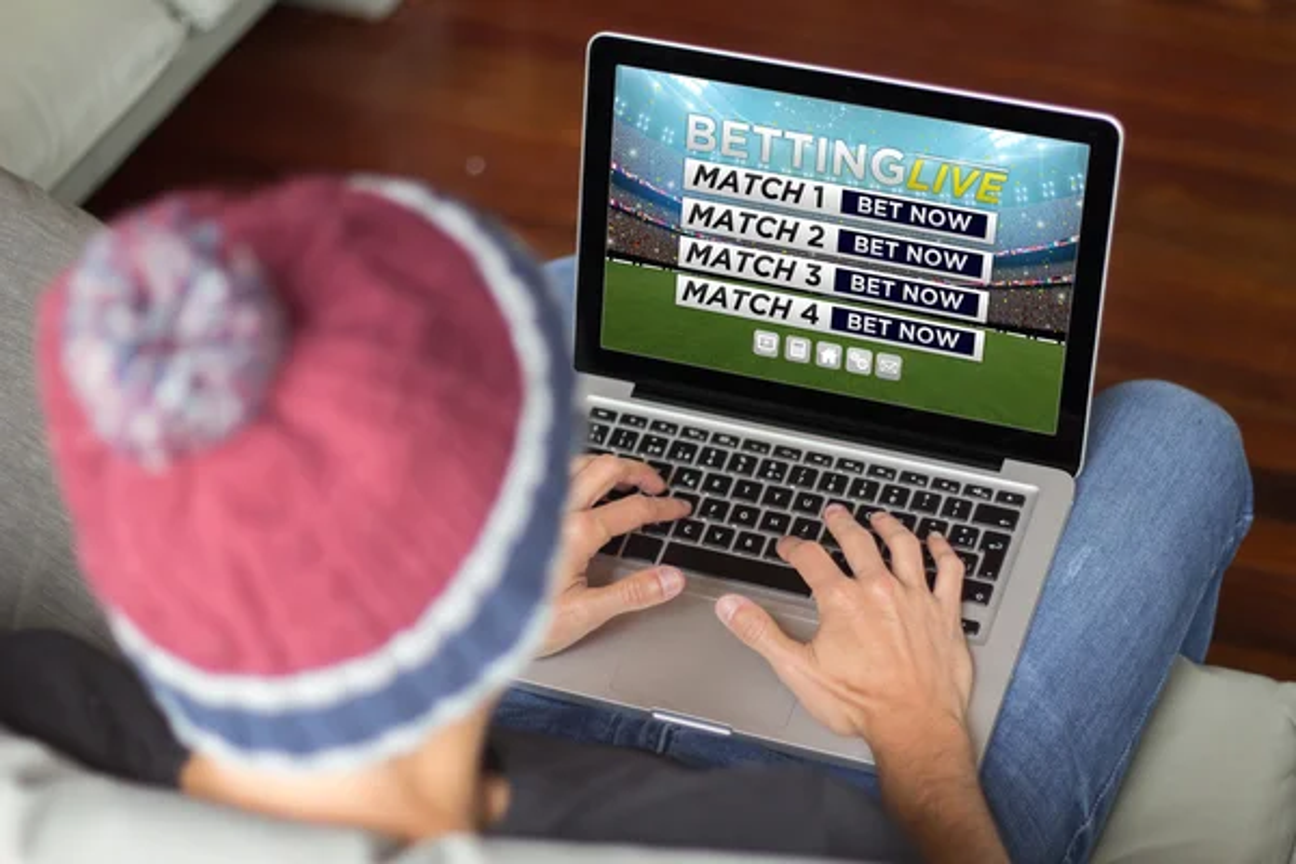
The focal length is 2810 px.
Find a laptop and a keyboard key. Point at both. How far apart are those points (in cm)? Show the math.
Laptop: at (828, 353), depth: about 168.3 cm
Keyboard key: at (735, 569), depth: about 163.5 cm
Gap in the image plane: about 13.9 cm
Depth gap = 168.3 - 163.5 = 4.8 cm
Total distance = sqrt(gap in the image plane^2 + depth gap^2) = sqrt(13.9^2 + 4.8^2) = 14.7 cm
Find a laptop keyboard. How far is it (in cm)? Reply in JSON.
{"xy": [795, 502], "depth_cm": 166.5}
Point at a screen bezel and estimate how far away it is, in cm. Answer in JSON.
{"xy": [830, 402], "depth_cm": 169.6}
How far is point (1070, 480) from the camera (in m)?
1.651
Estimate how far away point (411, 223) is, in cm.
114.7
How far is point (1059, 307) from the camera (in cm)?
160.5
